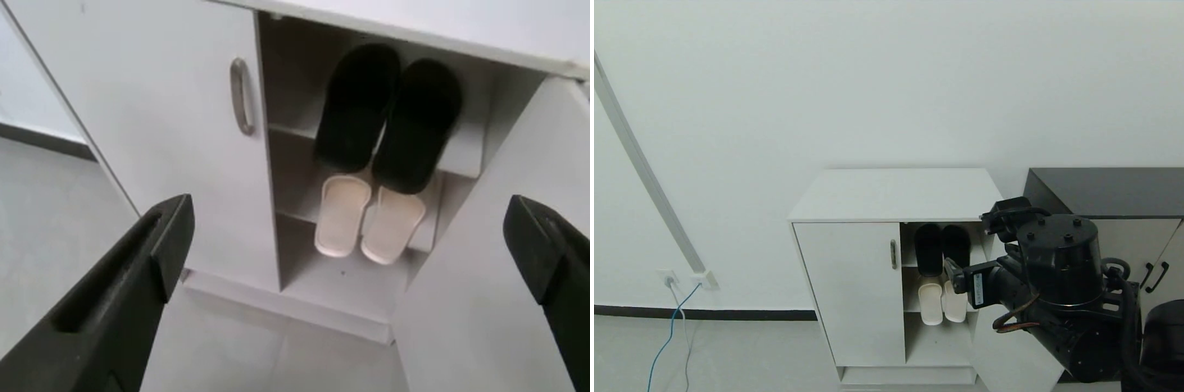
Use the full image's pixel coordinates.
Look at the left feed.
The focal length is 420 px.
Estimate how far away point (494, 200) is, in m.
0.51
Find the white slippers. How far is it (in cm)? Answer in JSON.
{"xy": [341, 218], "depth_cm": 80.7}
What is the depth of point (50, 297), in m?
1.13
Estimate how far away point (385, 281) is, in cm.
101.4
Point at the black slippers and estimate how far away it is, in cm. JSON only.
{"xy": [384, 109], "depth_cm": 62.4}
